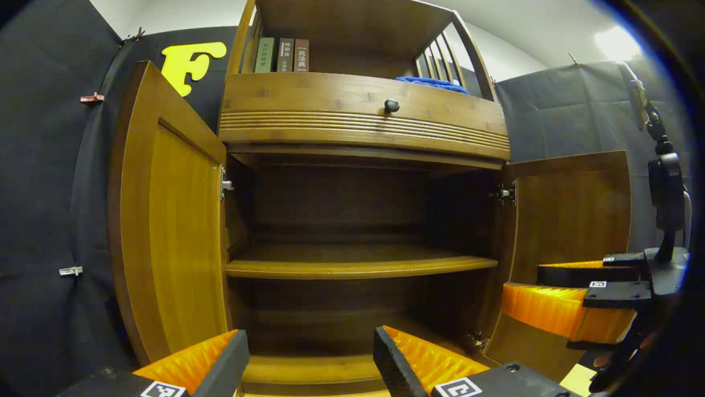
the spot at (209, 43) / the spot at (204, 168) distance (centimeters) = 90.6
range to the spot at (173, 109) (centimeters) = 15.4
camera depth of the spot at (479, 374) (centimeters) = 6.8
viewer distance to the spot at (482, 119) (centimeters) = 46.8
the spot at (479, 374) ↔ the spot at (120, 96) distance (centimeters) = 116.4
the spot at (167, 53) to the spot at (173, 109) straight line (centimeters) = 97.7
viewer distance to the spot at (209, 43) (centimeters) = 74.0
the spot at (120, 96) distance from viewpoint (centimeters) = 58.9
